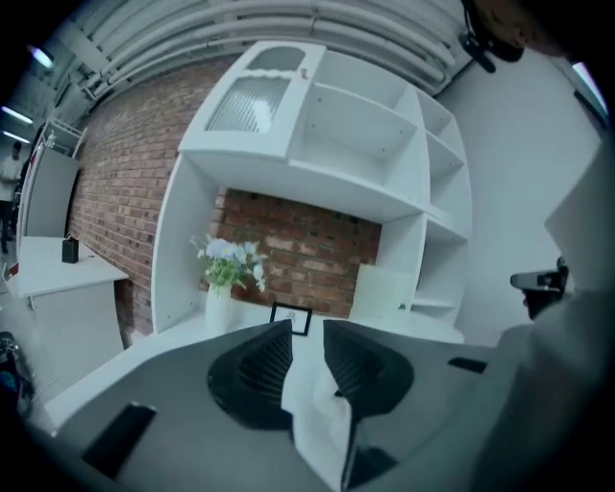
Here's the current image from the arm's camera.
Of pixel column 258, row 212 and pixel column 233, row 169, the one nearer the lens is pixel column 233, row 169.
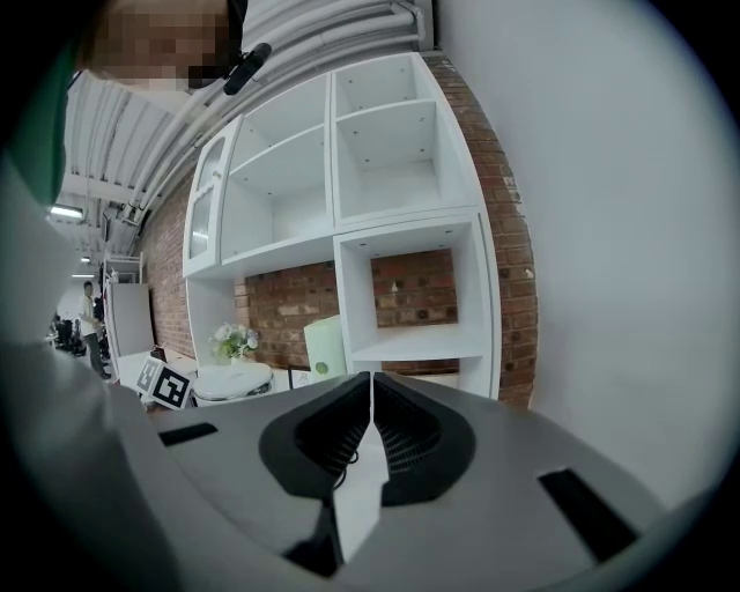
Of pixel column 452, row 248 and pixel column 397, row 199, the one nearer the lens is pixel column 452, row 248.
